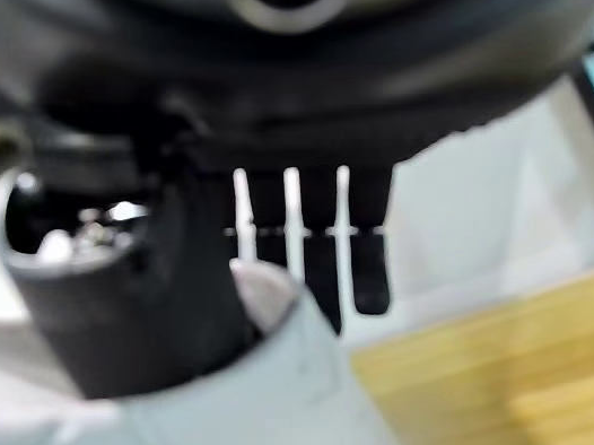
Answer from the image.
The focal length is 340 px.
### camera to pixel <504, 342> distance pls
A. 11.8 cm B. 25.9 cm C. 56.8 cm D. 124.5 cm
B

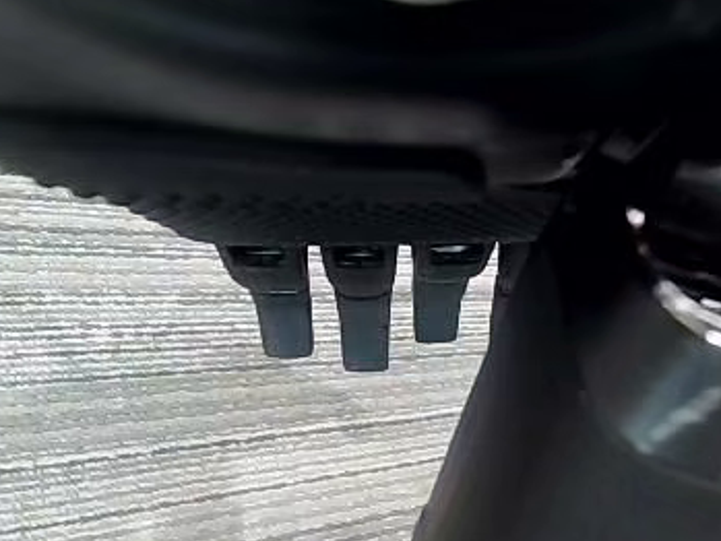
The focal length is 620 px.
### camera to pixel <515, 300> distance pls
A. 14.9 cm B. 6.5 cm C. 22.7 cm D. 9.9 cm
B

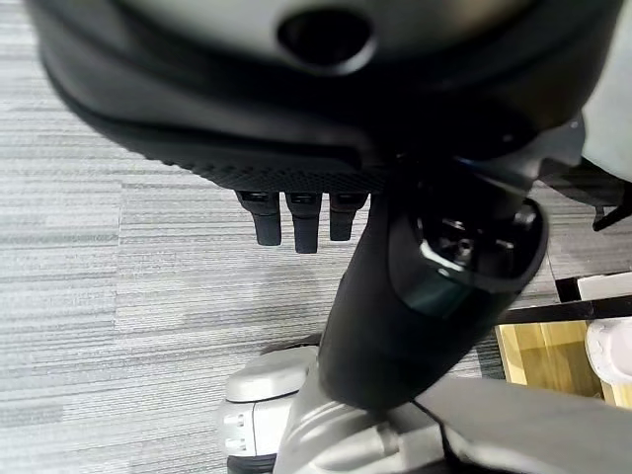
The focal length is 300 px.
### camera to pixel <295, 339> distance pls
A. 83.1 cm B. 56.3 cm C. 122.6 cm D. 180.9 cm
B

